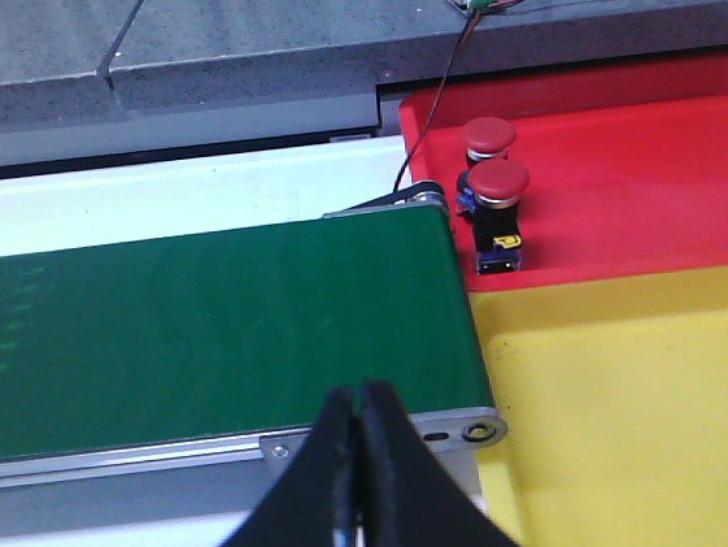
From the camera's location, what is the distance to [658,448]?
34.4 centimetres

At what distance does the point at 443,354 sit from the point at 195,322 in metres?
0.135

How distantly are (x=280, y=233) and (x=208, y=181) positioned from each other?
20.1 centimetres

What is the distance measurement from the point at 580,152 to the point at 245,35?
0.302m

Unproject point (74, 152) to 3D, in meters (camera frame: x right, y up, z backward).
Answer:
(-0.270, 0.113, -0.595)

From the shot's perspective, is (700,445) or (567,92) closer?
(700,445)

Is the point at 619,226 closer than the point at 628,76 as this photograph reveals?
Yes

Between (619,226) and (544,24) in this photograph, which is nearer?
(619,226)

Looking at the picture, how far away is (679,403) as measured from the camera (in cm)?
36.2

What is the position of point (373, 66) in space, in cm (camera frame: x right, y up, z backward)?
(0.8, 17.3, -53.3)

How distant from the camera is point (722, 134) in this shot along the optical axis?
1.768ft

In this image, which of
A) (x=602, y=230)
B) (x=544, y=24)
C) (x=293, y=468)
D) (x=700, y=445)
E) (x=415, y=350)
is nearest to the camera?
(x=293, y=468)

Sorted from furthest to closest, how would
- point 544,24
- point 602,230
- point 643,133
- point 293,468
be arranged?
point 643,133 → point 544,24 → point 602,230 → point 293,468

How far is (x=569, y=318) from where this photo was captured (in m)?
0.405

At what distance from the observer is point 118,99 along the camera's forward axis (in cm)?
54.0

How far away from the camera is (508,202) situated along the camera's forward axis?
0.396 metres

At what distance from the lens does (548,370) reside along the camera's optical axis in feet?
1.266

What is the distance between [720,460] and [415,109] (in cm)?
35.7

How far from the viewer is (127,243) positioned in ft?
1.309

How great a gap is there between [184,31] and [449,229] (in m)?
0.334

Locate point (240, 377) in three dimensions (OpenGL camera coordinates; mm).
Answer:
(-62, -52, -321)

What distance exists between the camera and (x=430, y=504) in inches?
2.98

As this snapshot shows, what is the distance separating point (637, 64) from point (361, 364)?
0.405 meters
